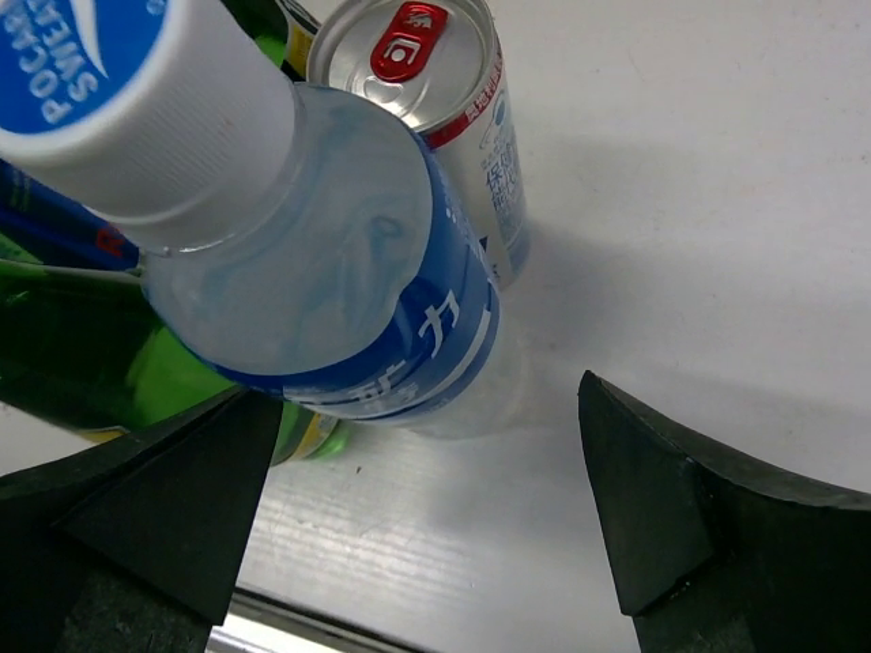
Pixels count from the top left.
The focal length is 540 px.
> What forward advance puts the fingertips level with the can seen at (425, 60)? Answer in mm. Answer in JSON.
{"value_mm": 56}
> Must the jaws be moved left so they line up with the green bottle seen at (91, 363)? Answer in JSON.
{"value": true}
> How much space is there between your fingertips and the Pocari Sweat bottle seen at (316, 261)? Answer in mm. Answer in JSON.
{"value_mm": 74}
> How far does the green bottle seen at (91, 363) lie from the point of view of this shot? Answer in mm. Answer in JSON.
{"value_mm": 137}
